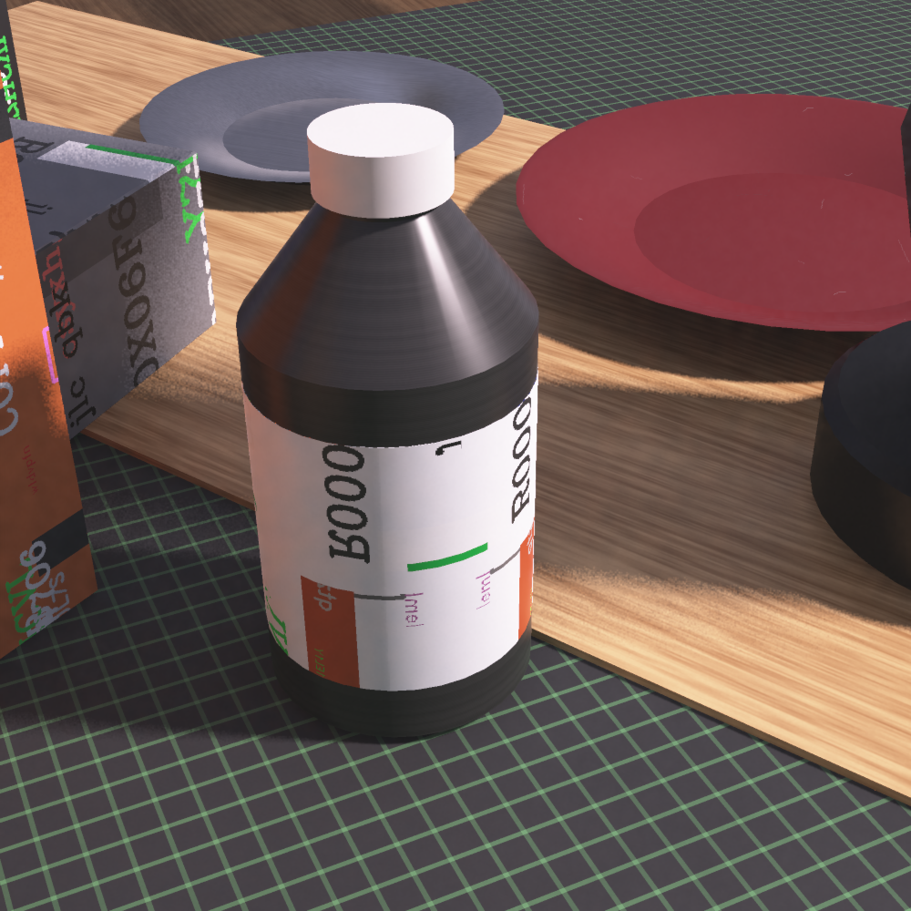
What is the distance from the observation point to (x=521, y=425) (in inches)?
12.58

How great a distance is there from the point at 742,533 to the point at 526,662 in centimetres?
8.5

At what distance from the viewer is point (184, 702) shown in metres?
0.363

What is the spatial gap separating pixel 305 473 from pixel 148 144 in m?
0.219

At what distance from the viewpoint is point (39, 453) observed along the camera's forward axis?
36.4 cm

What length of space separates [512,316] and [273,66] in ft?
1.445

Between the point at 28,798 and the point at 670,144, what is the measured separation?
0.403 metres

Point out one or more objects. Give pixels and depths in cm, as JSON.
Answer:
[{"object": "plate", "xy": [292, 91], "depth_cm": 69.8}]

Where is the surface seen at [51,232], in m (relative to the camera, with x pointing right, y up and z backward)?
(-0.119, 0.066, -0.432)

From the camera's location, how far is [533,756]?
34.6cm

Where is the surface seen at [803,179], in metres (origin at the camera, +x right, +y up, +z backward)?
(0.145, 0.115, -0.611)

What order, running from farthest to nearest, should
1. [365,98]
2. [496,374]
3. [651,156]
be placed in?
1. [365,98]
2. [651,156]
3. [496,374]

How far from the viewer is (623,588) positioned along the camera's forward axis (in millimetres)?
394

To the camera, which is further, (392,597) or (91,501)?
(91,501)

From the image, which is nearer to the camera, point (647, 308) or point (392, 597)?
point (392, 597)

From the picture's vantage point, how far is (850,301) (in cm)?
52.1

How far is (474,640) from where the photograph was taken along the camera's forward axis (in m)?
0.339

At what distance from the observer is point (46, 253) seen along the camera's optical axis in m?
0.425
